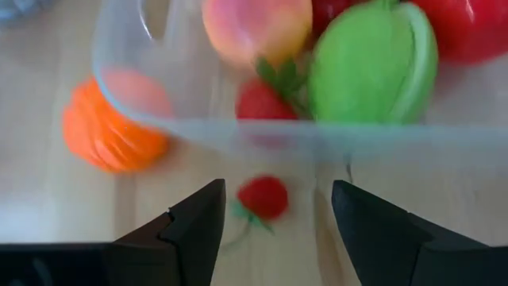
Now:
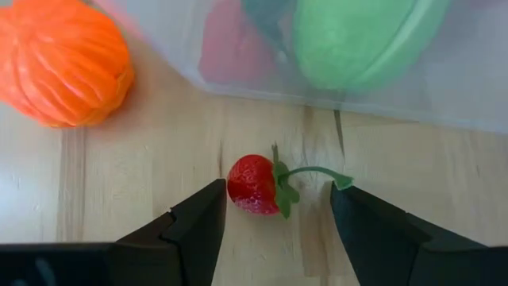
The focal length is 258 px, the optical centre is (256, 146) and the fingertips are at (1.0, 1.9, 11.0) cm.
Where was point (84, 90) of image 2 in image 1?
[136, 144]
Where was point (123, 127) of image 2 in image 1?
[163, 173]
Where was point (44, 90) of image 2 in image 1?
[108, 145]
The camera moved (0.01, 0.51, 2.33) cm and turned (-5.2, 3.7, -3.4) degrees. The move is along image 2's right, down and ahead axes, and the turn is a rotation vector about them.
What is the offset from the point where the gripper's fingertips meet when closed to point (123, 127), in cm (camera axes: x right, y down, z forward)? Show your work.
Same point in image 1: (163, 173)
Lens distortion: small, but the parallax is too slight for a reliable depth
Depth ≈ 12.1 cm
Right of the camera = (x - centre x) × depth / focal length = (123 - 256) × 12.1 / 258 = -6.2 cm
Down from the camera = (y - centre y) × depth / focal length = (127 - 146) × 12.1 / 258 = -0.9 cm
Offset = (right, down, depth) - fingertips = (-6.2, -0.9, 12.1) - (1.0, 1.9, 11.0) = (-7.2, -2.8, 1.1) cm
Between the fingers? no
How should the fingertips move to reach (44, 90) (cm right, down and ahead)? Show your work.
Same point in image 1: (108, 145)
Lens distortion: small
With the camera's turn undone = (108, 145) rotated by (5.2, -3.7, 3.4) degrees = (85, 111)
Disparity in x = 85 - 44 = 41 px
Pixels from centre = 85 - 256 = -171 px
Depth = (focal length × move right - pixels from centre × move ahead) / disparity = (258 × 0.01 - (-171) × 2.33) / 41 = (2.58 - (-398.43)) / 41 = 401.01 / 41 = 9.8 cm
Right of the camera = (x - centre x) × depth / focal length = (44 - 256) × 9.8 / 258 = -8.1 cm
Down from the camera = (y - centre y) × depth / focal length = (90 - 146) × 9.8 / 258 = -2.1 cm
Offset = (right, down, depth) - fingertips = (-8.1, -2.1, 9.8) - (1.0, 1.9, 11.0) = (-9.1, -4.0, -1.2) cm
Between the fingers? no
